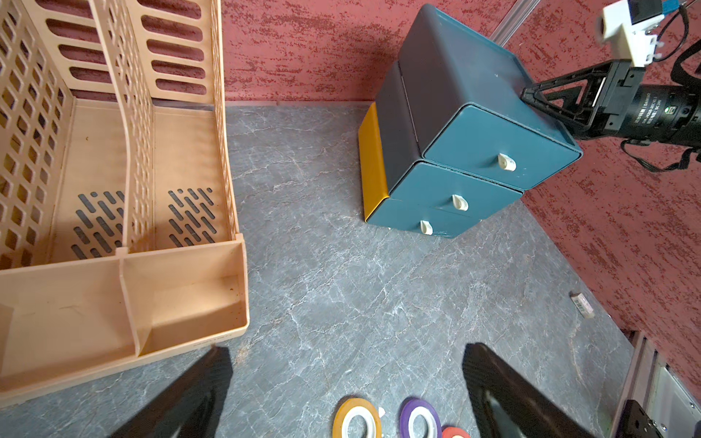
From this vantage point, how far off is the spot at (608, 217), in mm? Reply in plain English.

Roughly 574 mm.

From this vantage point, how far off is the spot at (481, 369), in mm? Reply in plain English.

Roughly 84 mm.

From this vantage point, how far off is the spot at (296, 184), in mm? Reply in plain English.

Roughly 389 mm.

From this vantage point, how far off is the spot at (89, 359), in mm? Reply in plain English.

Roughly 191 mm.

